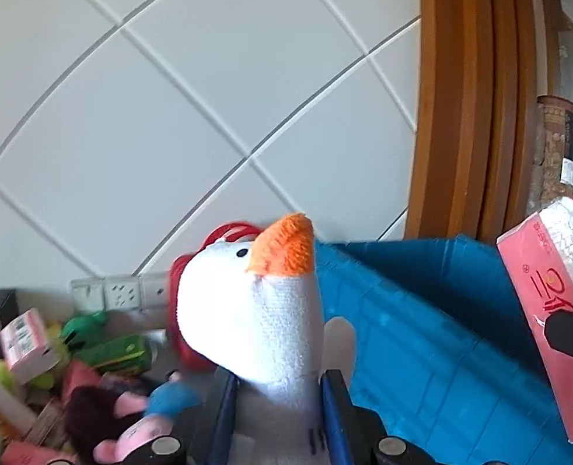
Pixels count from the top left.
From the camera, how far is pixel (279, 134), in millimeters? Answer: Somewhere near 806mm.
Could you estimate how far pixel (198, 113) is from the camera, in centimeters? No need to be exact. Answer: Depth: 72cm.
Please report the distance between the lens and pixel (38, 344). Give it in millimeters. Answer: That's 452mm.
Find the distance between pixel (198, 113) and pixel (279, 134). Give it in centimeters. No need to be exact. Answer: Approximately 19cm.
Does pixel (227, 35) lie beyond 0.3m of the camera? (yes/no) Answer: Yes
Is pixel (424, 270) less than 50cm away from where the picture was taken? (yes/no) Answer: No
